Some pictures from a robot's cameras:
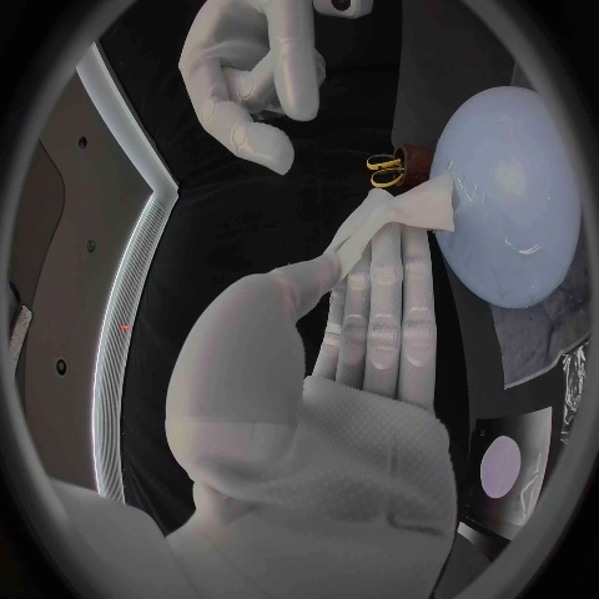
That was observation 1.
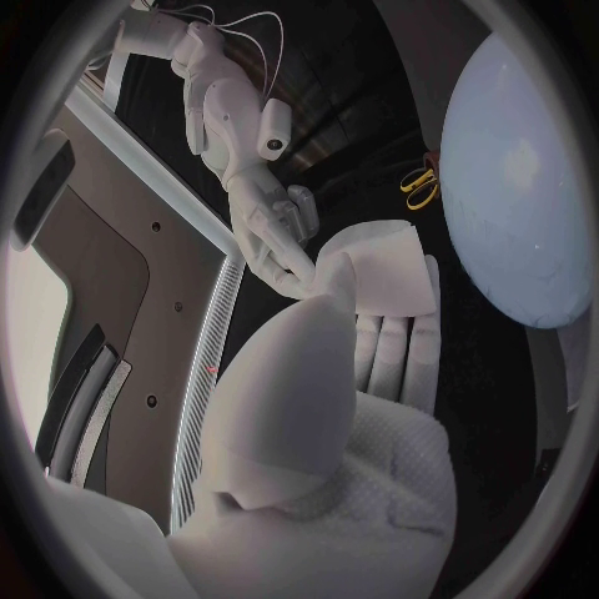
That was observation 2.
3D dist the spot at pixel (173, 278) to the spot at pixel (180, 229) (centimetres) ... 32.4
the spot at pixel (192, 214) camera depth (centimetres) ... 118.3
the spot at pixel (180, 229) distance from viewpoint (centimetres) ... 112.2
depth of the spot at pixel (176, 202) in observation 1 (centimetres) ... 106.5
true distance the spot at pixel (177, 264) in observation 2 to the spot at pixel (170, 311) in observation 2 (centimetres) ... 30.1
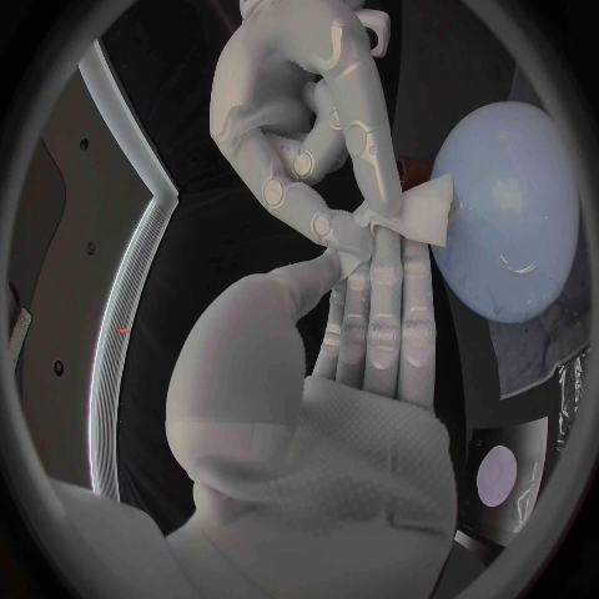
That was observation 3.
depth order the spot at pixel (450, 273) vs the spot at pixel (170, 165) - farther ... spot at pixel (170, 165)
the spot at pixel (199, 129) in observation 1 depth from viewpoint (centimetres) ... 75.7
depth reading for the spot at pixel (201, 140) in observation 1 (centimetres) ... 82.4
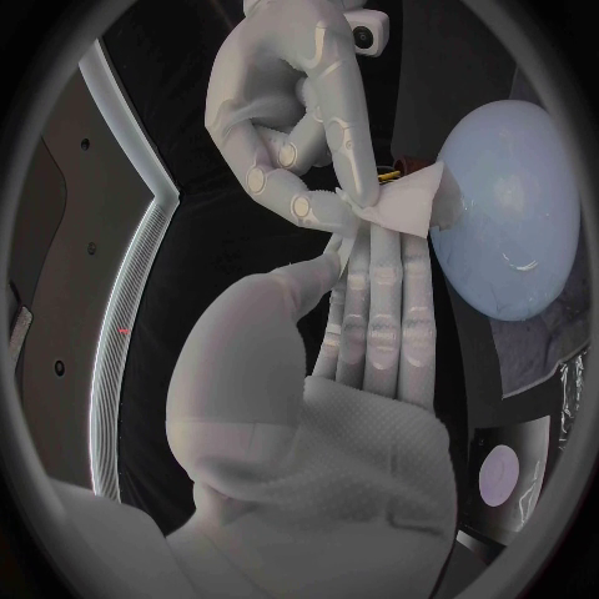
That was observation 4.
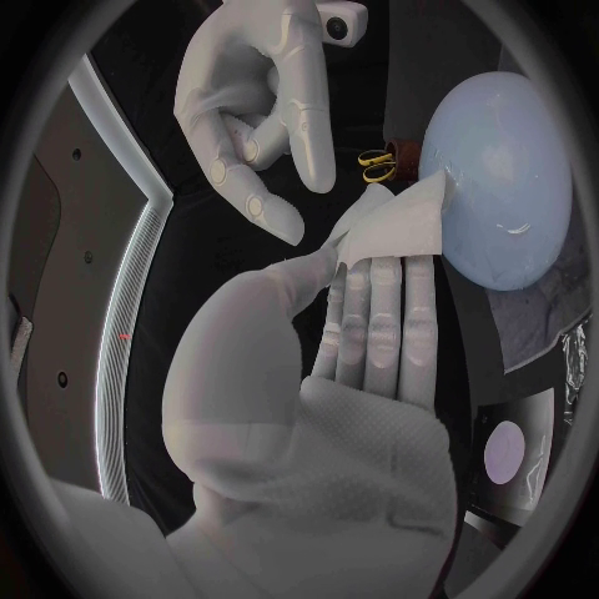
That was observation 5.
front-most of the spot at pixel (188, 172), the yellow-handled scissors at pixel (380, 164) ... yellow-handled scissors at pixel (380, 164)
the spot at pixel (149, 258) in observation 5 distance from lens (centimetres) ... 90.2
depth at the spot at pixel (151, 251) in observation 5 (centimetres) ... 90.9
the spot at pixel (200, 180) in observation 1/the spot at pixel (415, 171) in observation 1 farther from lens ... spot at pixel (200, 180) in observation 1
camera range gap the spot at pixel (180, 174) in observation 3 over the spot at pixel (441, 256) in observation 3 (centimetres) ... 84.8
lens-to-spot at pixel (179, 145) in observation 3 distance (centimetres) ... 80.9
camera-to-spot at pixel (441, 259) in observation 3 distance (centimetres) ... 14.4
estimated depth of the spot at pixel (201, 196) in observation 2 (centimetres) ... 122.0
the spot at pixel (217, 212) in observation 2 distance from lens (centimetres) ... 133.7
